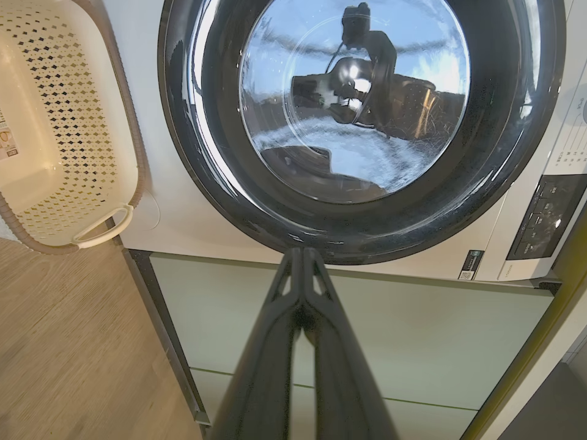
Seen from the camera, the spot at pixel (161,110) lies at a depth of 0.45 metres.
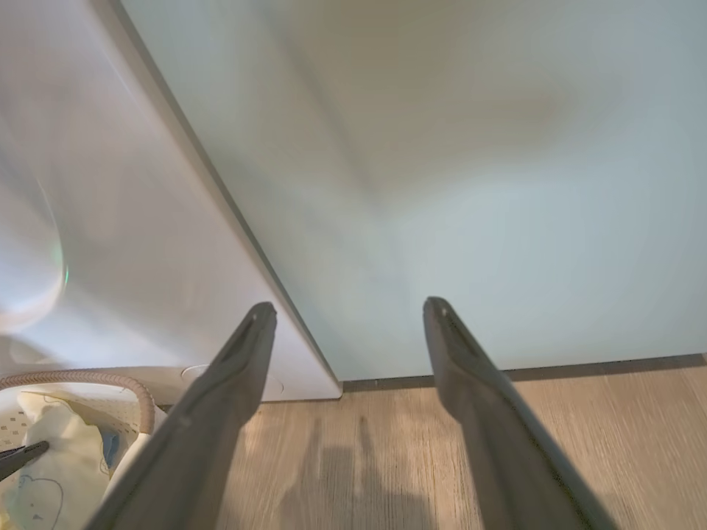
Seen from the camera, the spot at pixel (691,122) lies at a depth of 0.16 metres.
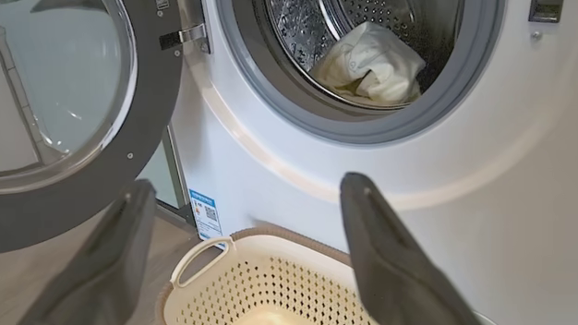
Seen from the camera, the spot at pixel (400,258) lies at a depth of 0.08 metres.
